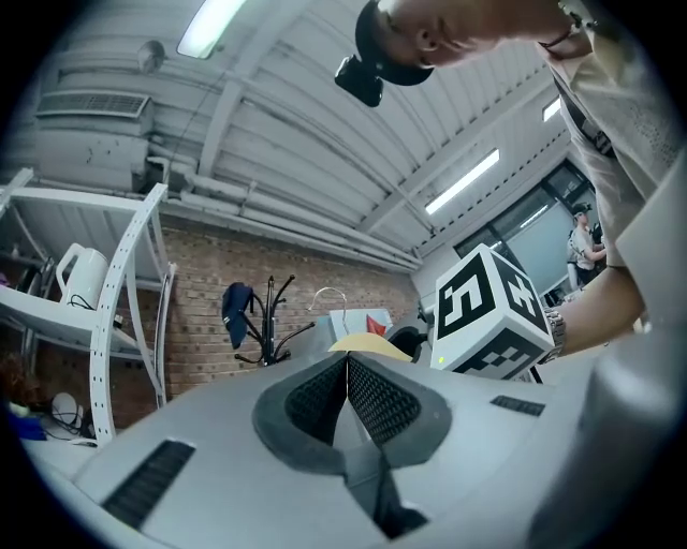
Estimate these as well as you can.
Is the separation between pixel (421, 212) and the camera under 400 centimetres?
Yep.

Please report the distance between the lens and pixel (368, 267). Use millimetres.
Roughly 2646 millimetres.

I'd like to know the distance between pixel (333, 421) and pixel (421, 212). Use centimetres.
Roughly 284.9 centimetres.

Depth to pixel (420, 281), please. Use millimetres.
Roughly 3638 millimetres.

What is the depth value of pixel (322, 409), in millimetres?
Roughly 76 millimetres.

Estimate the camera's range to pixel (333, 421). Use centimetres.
Roughly 8.3 centimetres.

